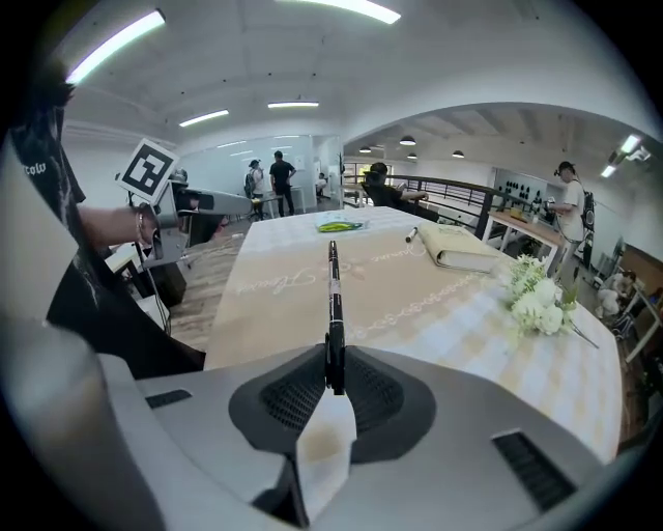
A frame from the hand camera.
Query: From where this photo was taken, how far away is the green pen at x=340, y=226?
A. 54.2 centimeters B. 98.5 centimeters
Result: A. 54.2 centimeters
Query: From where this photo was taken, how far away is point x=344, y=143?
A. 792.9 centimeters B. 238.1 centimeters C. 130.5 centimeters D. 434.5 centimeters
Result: D. 434.5 centimeters
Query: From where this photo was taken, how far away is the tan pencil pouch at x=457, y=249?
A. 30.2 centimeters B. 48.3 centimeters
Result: A. 30.2 centimeters
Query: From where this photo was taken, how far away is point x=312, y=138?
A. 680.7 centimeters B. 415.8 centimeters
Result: B. 415.8 centimeters
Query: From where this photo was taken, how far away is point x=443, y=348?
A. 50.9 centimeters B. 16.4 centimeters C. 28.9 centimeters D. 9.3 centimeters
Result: B. 16.4 centimeters
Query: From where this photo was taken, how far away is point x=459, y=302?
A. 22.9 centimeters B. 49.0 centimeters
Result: A. 22.9 centimeters
